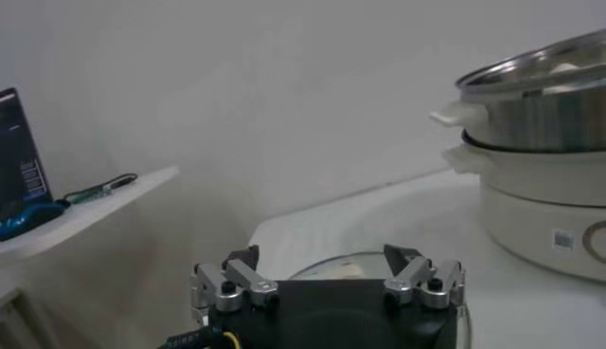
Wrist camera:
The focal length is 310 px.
What depth does the camera see the cover at x=322, y=268 at in cm? Leave out the unit.
=> 50.2
Give an estimate of the distance between pixel x=144, y=154 and the cover at x=322, y=268. Answer in cm. Leave out the unit.
=> 55.7
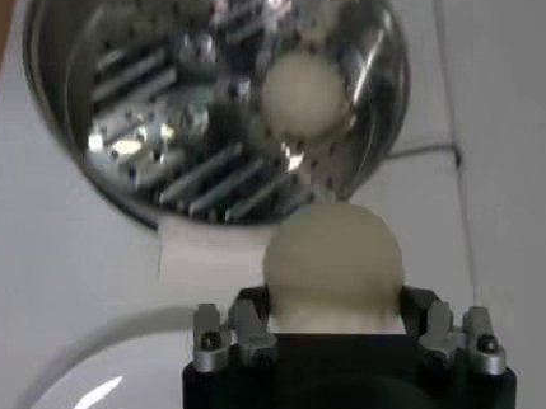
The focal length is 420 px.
What depth does the camera see the held baozi at x=331, y=264 at in cm? Leave out the unit.
=> 20.8
Give an estimate of the distance between the held baozi at x=331, y=264 and pixel x=448, y=71. Answer in cm. Leave out the unit.
=> 53.6
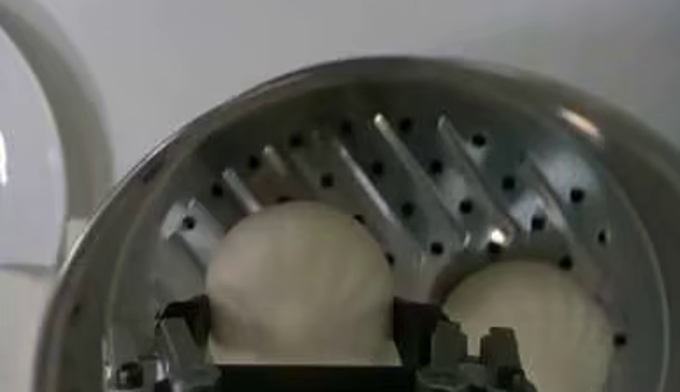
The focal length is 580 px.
What depth does the camera see pixel x=174, y=95 at in cm? Leave out the unit.
=> 40.5
Give an estimate of the distance between pixel x=485, y=18 and pixel x=174, y=95. Answer in cm. Leave out the unit.
=> 22.5
